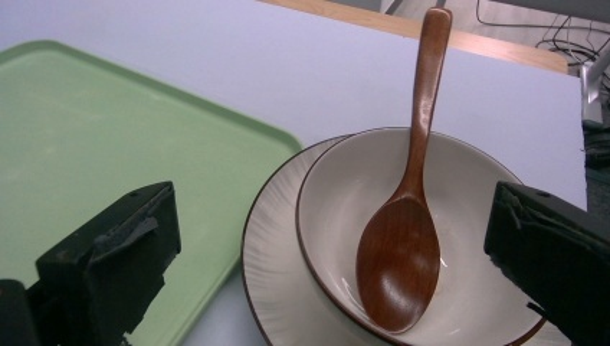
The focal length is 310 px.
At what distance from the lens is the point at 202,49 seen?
1.239ft

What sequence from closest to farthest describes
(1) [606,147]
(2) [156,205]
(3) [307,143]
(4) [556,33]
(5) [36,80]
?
(2) [156,205], (3) [307,143], (5) [36,80], (1) [606,147], (4) [556,33]

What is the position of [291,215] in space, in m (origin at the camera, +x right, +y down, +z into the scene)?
(-0.009, 0.029, 0.215)

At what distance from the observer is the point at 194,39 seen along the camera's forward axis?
393 mm

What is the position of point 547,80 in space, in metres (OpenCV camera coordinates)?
(0.268, -0.102, 0.342)

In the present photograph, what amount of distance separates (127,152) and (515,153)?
1.098 ft

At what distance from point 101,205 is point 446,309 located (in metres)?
0.239

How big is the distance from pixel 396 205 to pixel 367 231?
0.069ft

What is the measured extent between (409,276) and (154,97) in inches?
11.17

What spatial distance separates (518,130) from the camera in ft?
0.951

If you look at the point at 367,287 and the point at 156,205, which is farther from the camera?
the point at 367,287

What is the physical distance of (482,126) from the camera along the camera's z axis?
0.293 metres

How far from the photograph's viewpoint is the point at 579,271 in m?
0.063

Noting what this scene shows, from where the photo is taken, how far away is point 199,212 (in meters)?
0.226

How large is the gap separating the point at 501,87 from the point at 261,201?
29.4 cm

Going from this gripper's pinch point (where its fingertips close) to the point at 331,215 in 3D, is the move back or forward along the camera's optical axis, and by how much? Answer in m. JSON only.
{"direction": "forward", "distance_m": 0.070}

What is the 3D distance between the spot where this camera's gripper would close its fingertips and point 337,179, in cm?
6.6

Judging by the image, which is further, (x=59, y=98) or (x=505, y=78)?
(x=505, y=78)

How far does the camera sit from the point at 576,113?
30.7 centimetres

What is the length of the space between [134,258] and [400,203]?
0.134 meters

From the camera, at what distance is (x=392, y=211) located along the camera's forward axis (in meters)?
0.169

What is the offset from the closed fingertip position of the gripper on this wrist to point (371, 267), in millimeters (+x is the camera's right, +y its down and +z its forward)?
(27, 43, 52)

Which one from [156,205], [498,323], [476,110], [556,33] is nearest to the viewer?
[156,205]

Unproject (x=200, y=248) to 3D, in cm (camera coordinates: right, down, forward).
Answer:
(-6.9, 5.0, 20.7)

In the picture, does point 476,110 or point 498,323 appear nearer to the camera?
point 498,323

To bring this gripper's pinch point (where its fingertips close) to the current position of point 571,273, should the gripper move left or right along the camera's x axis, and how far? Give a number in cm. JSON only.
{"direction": "right", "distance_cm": 4.6}

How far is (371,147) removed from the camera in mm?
179
